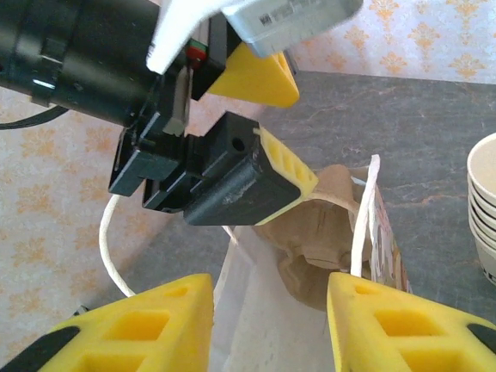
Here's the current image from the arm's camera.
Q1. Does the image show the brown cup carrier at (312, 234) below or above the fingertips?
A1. above

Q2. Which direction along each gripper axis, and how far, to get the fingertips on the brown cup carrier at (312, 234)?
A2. right: 1.4 in / down: 4.3 in / forward: 6.4 in

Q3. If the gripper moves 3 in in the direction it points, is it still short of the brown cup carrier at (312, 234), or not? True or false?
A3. true

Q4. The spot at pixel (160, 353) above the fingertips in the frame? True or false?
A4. false

